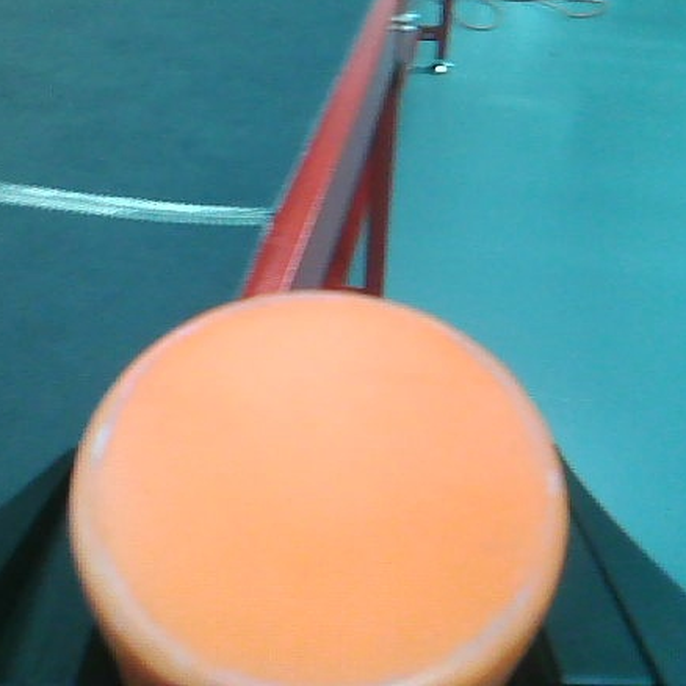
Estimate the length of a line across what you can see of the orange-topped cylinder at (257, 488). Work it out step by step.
Physical size ≈ 5.3 cm
Edge pixels: (71, 488), (566, 488)
Size in the image = 566 - 71 = 495 px
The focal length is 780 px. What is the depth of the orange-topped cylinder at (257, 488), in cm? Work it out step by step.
Depth = focal length * physical size / size in the image = 780 * 5.3 / 495 = 8.4 cm
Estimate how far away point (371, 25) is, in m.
0.987
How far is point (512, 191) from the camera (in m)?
2.080
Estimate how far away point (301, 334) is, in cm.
10.1
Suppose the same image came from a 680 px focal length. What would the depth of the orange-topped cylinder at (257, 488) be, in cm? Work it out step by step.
Depth = focal length * physical size / size in the image = 680 * 5.3 / 495 = 7.3 cm
